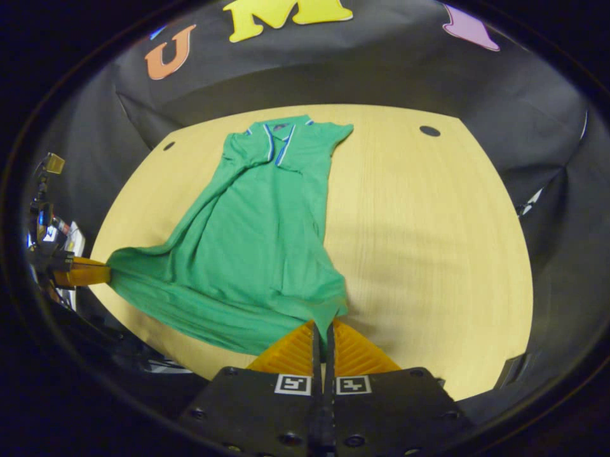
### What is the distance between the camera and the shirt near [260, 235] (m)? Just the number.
0.292

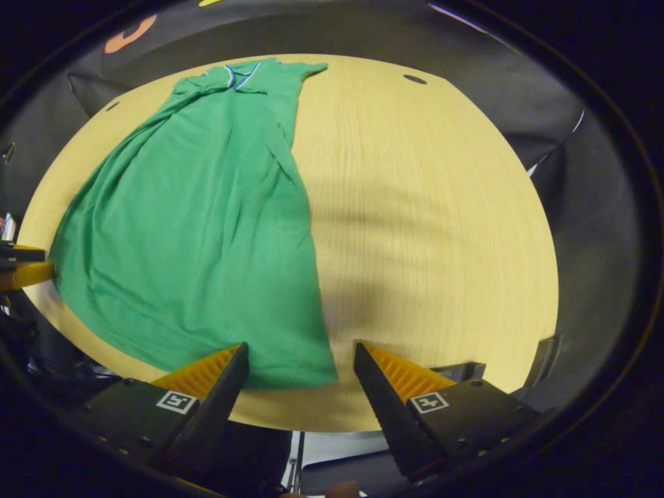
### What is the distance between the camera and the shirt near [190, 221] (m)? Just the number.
0.152

